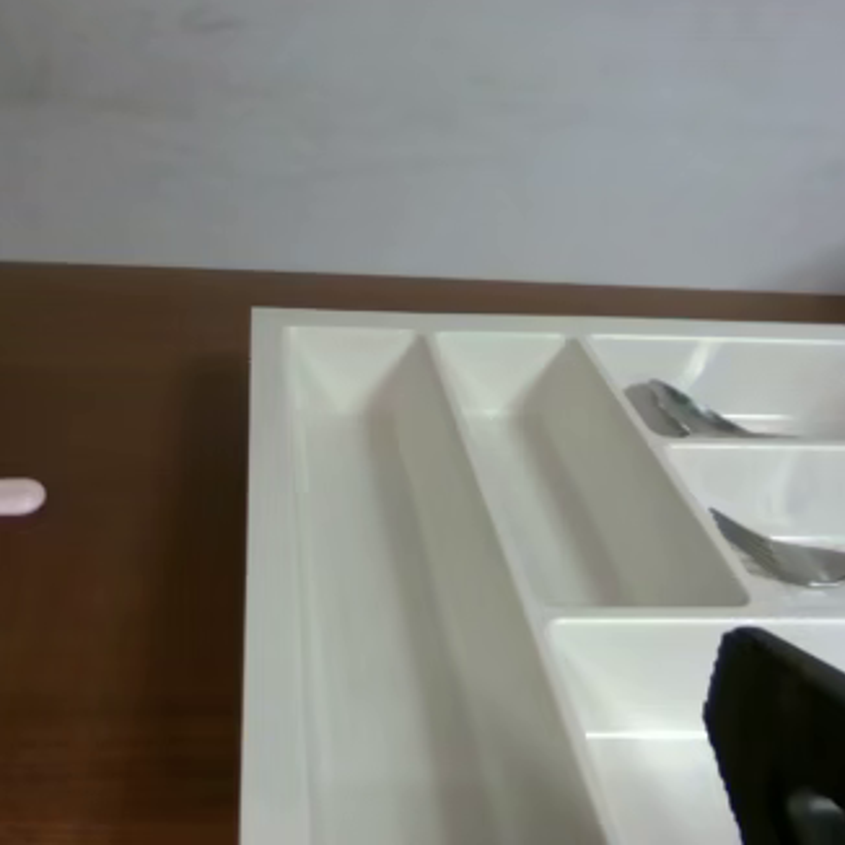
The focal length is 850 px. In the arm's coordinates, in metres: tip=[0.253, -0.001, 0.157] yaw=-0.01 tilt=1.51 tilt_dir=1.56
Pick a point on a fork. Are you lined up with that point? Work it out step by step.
Fork: pixel (802, 563)
Going straight down, the gripper lands: below the image
Gap right in the image ≈ 0.225 m
Gap up in the image ≈ 0.216 m
Image right, in the arm's axes = (cos(yaw), sin(yaw)) = (cos(-0.01), sin(-0.01)) = (1.000, -0.010)
Image up, in the arm's axes = (-sin(yaw), cos(yaw)) = (0.010, 1.000)
Move = gap right * image right + gap up * image up = 0.225 * (1.000, -0.010) + 0.216 * (0.010, 1.000) = (0.227, 0.214) m
New position = tip + move = (0.253, -0.001) + (0.227, 0.214) = (0.480, 0.213) m
Length of the move = sqrt(0.227^2 + 0.214^2) = 0.312 m
Lined up (within 0.02 m)? 0.312 >= 0.02, so no
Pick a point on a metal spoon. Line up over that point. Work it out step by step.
Metal spoon: pixel (675, 408)
Going straight down, the gripper lands: below the image
Gap right in the image ≈ 0.200 m
Gap up in the image ≈ 0.318 m
Image right, in the arm's axes = (cos(yaw), sin(yaw)) = (cos(-0.01), sin(-0.01)) = (1.000, -0.010)
Image up, in the arm's axes = (-sin(yaw), cos(yaw)) = (0.010, 1.000)
Move = gap right * image right + gap up * image up = 0.200 * (1.000, -0.010) + 0.318 * (0.010, 1.000) = (0.203, 0.316) m
New position = tip + move = (0.253, -0.001) + (0.203, 0.316) = (0.456, 0.315) m
Length of the move = sqrt(0.203^2 + 0.316^2) = 0.376 m
Lined up to begin with (within 0.02 m)? 0.376 >= 0.02, so no
